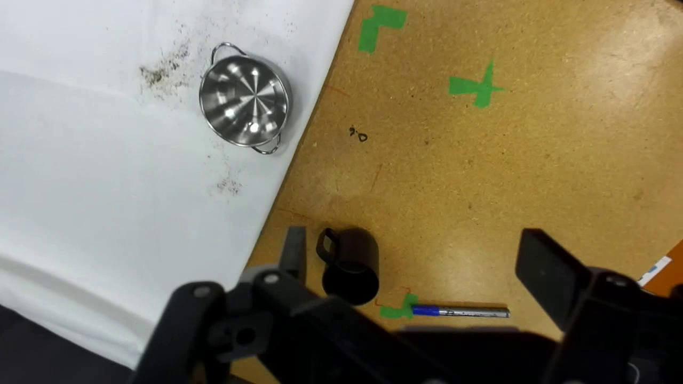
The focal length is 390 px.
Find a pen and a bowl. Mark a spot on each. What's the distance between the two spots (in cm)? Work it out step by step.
Pen: at (469, 312), depth ≈ 67.8 cm
Bowl: at (245, 101), depth ≈ 52.0 cm
Gap in the image plane ≈ 47.9 cm
Depth gap = 67.8 − 52.0 = 15.8 cm
Distance = √(gap in the image plane² + depth gap²) = √(47.9² + 15.8²) = 50.4 cm
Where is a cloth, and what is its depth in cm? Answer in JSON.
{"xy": [107, 160], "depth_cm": 61.7}
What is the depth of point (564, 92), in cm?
52.1
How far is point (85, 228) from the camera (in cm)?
67.7
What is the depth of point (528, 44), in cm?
49.9
